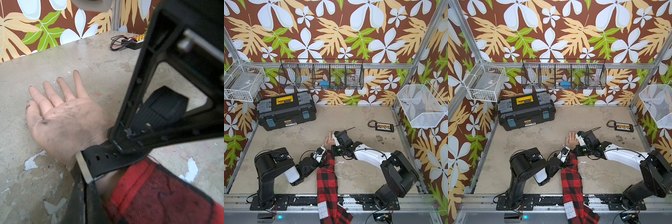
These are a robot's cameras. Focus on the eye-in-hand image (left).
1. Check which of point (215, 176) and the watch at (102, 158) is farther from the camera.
Point (215, 176).
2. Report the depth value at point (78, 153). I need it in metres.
Approx. 0.090 m.
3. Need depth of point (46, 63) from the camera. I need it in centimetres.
Approx. 34.8 cm.
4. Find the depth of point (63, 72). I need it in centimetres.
Approx. 30.9 cm.
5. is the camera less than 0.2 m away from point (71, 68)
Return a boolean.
False
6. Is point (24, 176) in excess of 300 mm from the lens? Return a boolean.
False
